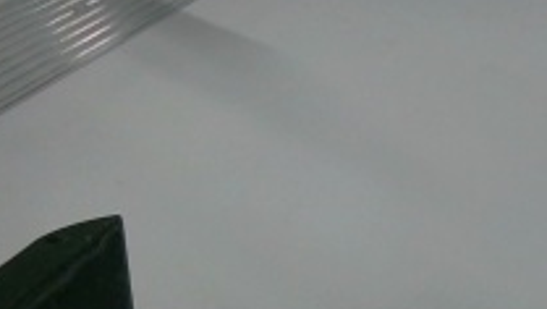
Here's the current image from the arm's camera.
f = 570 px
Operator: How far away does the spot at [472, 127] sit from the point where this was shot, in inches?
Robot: about 10.3 in
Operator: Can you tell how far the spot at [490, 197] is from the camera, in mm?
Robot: about 230 mm
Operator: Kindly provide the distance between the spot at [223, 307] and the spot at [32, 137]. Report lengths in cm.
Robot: about 14.1 cm
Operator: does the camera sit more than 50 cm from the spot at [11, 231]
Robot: no
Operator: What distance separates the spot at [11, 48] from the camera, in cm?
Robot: about 34.8 cm
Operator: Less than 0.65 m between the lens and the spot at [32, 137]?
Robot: yes
